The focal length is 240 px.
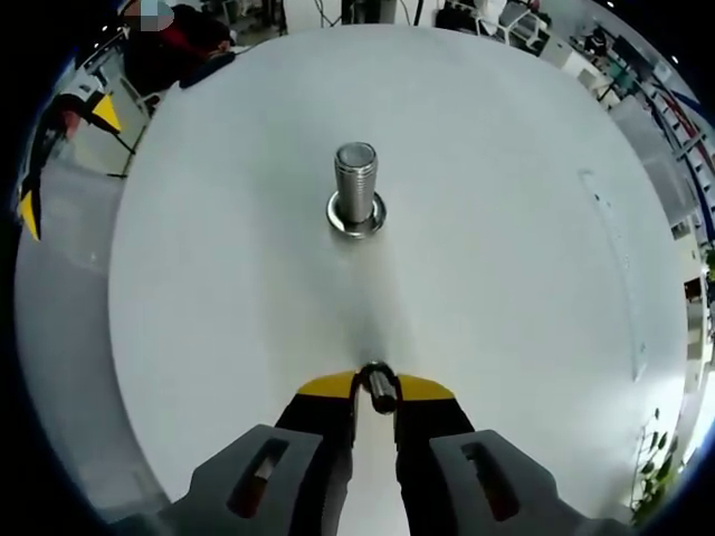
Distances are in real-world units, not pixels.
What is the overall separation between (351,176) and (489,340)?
133 millimetres

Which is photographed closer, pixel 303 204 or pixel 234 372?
pixel 234 372

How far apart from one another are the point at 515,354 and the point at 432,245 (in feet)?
0.329

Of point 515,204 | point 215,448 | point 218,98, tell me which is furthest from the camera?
point 218,98

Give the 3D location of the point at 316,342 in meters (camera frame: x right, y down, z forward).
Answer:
(-0.030, 0.042, 0.138)

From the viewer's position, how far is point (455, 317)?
0.144 metres

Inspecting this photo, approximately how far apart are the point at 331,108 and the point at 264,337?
0.688ft

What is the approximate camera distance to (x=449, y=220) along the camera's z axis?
161 mm

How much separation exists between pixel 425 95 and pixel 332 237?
19.7cm

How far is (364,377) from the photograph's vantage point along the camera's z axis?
0.125 metres

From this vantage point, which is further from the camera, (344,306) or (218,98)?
(218,98)

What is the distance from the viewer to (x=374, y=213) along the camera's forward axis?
14.2 centimetres

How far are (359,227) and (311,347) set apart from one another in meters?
0.079

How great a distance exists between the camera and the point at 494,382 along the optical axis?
5.24 inches

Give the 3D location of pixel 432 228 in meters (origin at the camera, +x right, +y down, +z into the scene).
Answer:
(0.046, -0.031, 0.159)

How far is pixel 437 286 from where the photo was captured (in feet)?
0.488

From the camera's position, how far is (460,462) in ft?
0.143

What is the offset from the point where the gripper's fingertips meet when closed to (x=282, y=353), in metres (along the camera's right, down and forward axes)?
(-0.056, -0.012, 0.010)

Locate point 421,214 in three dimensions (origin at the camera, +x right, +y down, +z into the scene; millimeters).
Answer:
(39, -41, 161)

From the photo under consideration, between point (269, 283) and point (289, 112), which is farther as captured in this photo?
point (289, 112)

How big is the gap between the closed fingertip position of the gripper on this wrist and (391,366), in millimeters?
16

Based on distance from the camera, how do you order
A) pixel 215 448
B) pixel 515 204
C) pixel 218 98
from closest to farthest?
1. pixel 215 448
2. pixel 515 204
3. pixel 218 98

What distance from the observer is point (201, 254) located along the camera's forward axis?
0.150 metres

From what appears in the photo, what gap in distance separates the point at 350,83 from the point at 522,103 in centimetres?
24.6

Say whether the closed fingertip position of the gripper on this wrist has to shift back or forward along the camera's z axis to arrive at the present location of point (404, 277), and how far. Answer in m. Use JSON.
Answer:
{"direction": "forward", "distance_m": 0.024}

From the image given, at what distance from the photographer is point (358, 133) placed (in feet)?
0.590

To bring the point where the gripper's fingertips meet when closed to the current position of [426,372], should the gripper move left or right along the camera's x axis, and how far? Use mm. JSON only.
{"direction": "right", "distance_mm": 33}
